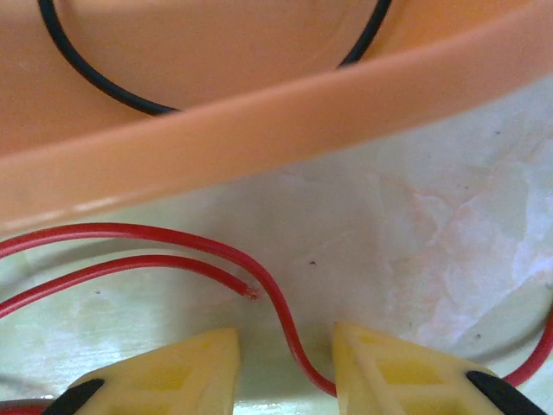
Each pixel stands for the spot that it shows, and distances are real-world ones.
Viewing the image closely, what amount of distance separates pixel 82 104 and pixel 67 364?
0.070 m

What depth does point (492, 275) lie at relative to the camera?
0.096m

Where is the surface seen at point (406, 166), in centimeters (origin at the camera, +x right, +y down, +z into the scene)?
(3.6, -1.1, 9.2)

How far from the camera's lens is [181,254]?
0.300ft

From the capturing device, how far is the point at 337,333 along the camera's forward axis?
0.085m

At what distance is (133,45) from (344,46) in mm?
52

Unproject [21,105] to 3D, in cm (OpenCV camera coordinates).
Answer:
(-6.2, -2.5, 8.1)

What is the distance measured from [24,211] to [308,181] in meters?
0.071

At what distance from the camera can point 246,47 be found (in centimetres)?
8.3

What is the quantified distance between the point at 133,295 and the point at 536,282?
115mm

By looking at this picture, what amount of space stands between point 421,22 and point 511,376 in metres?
0.104

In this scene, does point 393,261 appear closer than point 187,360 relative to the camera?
No

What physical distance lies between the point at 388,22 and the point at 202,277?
0.083 metres

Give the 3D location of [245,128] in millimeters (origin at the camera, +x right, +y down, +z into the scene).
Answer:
(-8, -20, 84)

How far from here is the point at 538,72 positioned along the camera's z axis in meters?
0.092

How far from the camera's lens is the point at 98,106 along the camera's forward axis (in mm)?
82

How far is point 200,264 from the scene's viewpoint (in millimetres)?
91

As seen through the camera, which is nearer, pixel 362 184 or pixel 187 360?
pixel 187 360

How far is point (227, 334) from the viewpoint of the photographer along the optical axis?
8.4cm

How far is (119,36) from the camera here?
82 millimetres
